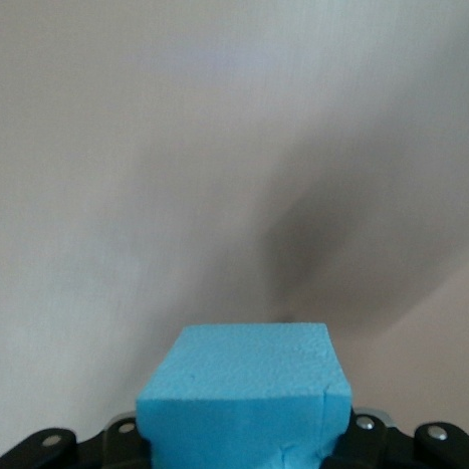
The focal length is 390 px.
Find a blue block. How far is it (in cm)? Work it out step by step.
Location: (246, 402)
Edge pixels: (137, 402), (350, 402)
Size in pixels = 350 - 137 = 213 px
Physical size: about 5.6 cm
Depth = focal length * physical size / size in pixels = 390 * 5.6 / 213 = 10.3 cm
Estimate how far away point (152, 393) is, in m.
0.103
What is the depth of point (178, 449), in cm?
10.2
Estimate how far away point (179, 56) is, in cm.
17.4
